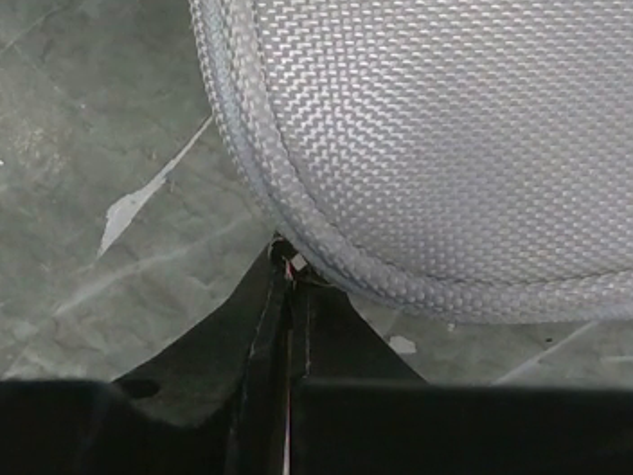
- How far away from the viewer does the spot at pixel (213, 148) sit? I need it in metres.
= 0.191
- Measure the spot at pixel (481, 33) to the spot at pixel (150, 322), straight line. I need it in metres.
= 0.133
- The spot at pixel (150, 322) is further than the spot at pixel (171, 375) by how much? I need it in metres.
= 0.118
- The spot at pixel (587, 375): more than 0.09 meters from the lens or not?
= Yes.
- What's nearer the camera in this picture, the spot at pixel (401, 342) or the spot at pixel (481, 33)?
= spot at pixel (481, 33)
- I want to know how far the spot at pixel (198, 207) is from the camera. I need it in metres.
= 0.194
- Checking: how far is the spot at pixel (587, 375) from the spot at pixel (213, 148)? I need it in metres.
= 0.133
